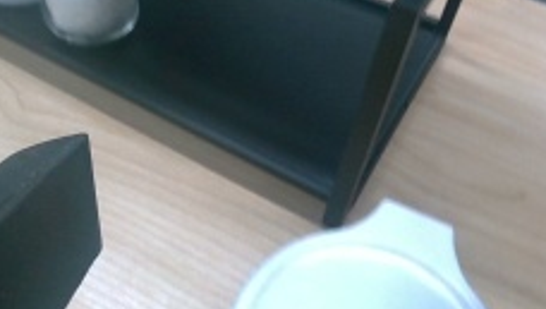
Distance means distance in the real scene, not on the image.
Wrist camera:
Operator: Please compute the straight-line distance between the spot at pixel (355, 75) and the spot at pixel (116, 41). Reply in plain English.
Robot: They're about 18.1 centimeters apart.
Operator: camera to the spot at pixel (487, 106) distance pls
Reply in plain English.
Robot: Somewhere near 41.3 centimeters.
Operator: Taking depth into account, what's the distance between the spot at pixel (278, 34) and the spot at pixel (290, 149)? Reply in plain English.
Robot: I get 12.9 centimeters.
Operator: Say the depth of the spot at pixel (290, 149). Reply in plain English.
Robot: About 33.4 centimeters.
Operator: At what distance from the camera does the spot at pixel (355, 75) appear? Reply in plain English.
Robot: I'd say 39.6 centimeters.
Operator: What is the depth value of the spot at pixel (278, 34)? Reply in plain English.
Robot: Maybe 42.1 centimeters.
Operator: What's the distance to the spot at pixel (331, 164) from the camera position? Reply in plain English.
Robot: I'd estimate 33.0 centimeters.
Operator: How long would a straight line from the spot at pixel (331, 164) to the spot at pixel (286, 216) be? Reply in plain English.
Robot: I get 4.4 centimeters.
